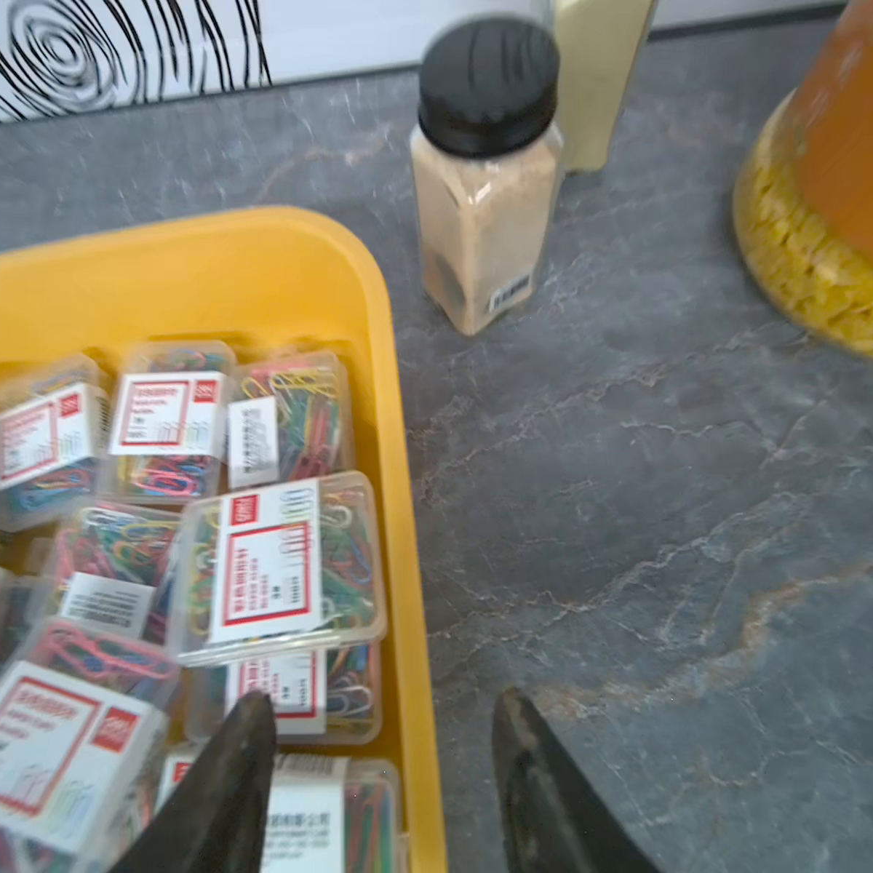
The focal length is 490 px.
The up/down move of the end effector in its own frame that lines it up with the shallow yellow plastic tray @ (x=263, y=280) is 5.0 cm up.
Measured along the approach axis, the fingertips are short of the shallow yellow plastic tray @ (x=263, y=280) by 14.9 cm.
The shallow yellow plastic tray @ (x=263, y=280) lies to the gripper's left.
